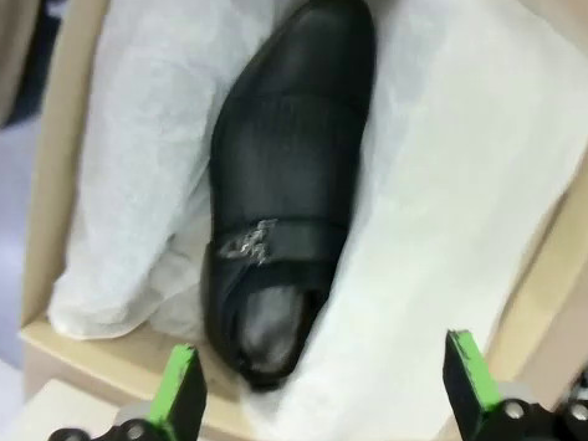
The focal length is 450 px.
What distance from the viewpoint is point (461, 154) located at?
25.3cm

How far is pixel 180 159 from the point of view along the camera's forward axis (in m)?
0.297

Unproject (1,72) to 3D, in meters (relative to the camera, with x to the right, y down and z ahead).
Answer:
(-0.361, -0.174, 0.452)

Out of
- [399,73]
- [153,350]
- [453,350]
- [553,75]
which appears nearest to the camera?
[453,350]

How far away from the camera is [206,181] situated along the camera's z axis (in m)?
0.362

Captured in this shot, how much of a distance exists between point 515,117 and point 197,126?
20.8cm

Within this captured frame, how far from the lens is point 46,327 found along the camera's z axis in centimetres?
32.7

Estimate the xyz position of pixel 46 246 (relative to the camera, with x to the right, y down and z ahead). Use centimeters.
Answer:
(-18.5, 2.1, 30.5)

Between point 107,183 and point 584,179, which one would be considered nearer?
point 107,183

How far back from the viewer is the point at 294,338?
32.4cm

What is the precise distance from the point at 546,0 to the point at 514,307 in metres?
0.279

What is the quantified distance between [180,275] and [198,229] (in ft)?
0.160

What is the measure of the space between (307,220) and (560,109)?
194mm

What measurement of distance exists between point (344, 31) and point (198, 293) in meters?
0.257

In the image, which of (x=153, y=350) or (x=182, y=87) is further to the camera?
(x=153, y=350)

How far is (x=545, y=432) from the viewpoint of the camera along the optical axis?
85mm

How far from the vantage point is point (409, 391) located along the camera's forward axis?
339 millimetres

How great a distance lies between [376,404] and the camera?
0.330 meters

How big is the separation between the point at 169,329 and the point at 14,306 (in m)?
1.584

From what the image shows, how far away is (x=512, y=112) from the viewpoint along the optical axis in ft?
0.839

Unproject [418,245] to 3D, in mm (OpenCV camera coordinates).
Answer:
(76, 16, 271)

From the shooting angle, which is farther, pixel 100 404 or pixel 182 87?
pixel 100 404

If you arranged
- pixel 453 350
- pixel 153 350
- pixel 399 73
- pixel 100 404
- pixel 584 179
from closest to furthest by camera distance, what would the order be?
pixel 453 350
pixel 399 73
pixel 584 179
pixel 153 350
pixel 100 404
